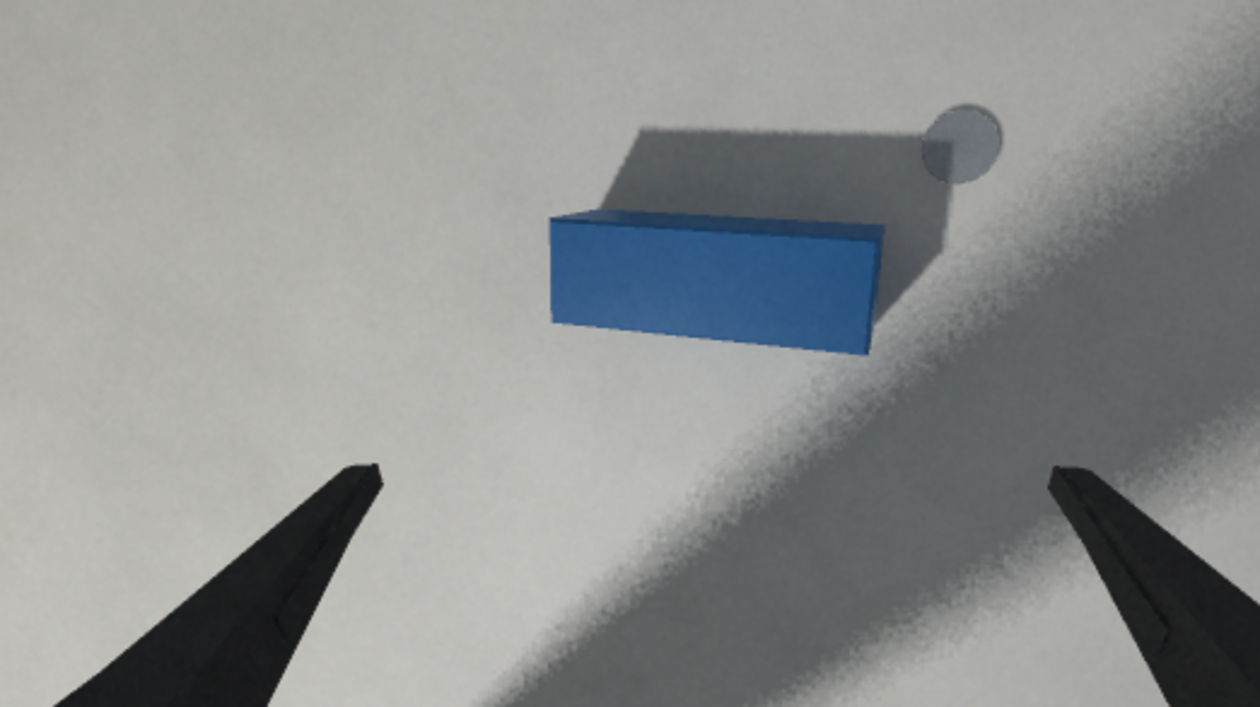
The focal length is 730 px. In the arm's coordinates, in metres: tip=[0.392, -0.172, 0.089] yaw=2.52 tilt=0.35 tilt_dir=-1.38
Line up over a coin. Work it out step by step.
Coin: pixel (959, 145)
Where the gripper would land: (794, 337)
Error right in the image ≈ 0.039 m
Error up in the image ≈ 0.047 m
Image right, in the arm's axes = (cos(yaw), sin(yaw)) = (cos(2.52), sin(2.52)) = (-0.813, 0.582)
Image up, in the arm's axes = (-sin(yaw), cos(yaw)) = (-0.582, -0.813)
Move = error right × image right + error up × image up = 0.039 × (-0.813, 0.582) + 0.047 × (-0.582, -0.813) = (-0.059, -0.016) m
New position = tip + move = (0.392, -0.172) + (-0.059, -0.016) = (0.333, -0.188) m
Distance to move = √((-0.059)² + (-0.016)²) = 0.061 m
Lined up before the move (within 0.02 m)? 0.061 ≥ 0.02, so no
